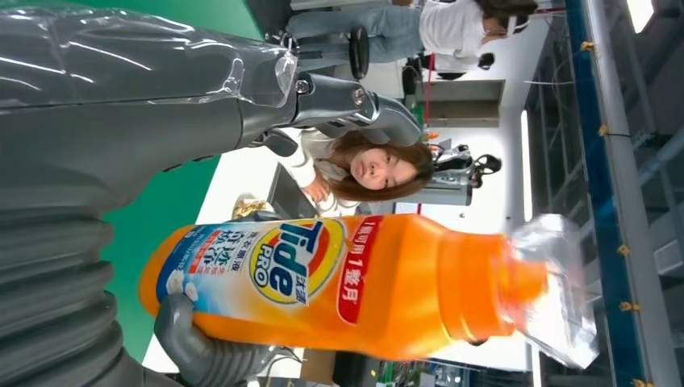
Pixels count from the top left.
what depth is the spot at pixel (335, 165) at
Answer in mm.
Approx. 1082 millimetres.
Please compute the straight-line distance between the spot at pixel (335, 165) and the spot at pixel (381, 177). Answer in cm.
Approx. 17.1 centimetres.
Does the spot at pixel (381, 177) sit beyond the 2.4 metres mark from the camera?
No.
